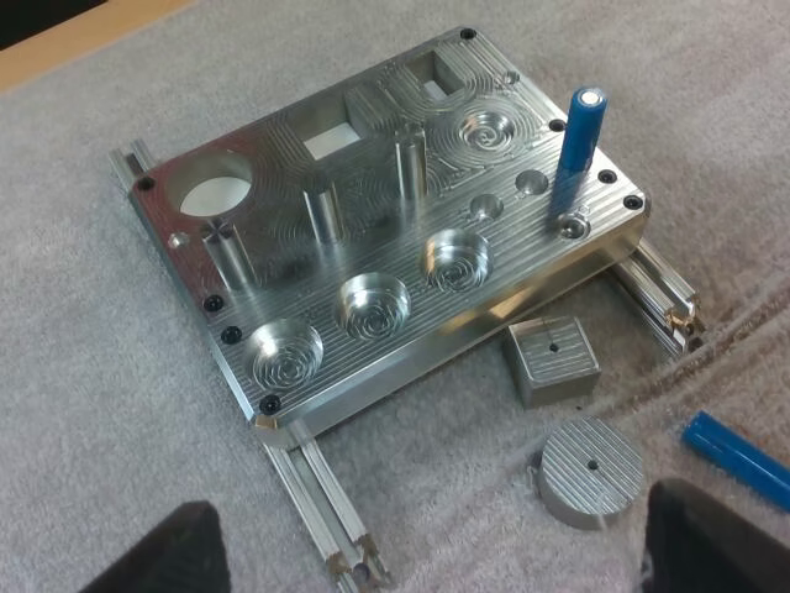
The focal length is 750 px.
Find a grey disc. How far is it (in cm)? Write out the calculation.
Position in the image: (590, 476)
Edge pixels: (549, 437), (623, 511)
Size in the image = √((623 - 549)² + (511 - 437)²) = 105 px
Physical size ≈ 4.9 cm
Distance from the camera = focal length · physical size / size in the image = 750 · 4.9 / 105 = 35.0 cm
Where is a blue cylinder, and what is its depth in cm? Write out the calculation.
Position in the image: (588, 101)
Edge pixels: (571, 171), (592, 87)
Size in the image = √((592 - 571)² + (171 - 87)²) = 87 px
Physical size ≈ 4.8 cm
Distance from the camera = focal length · physical size / size in the image = 750 · 4.8 / 87 = 41.4 cm
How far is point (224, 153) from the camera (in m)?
0.449
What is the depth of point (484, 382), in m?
0.428
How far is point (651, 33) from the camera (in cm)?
56.0
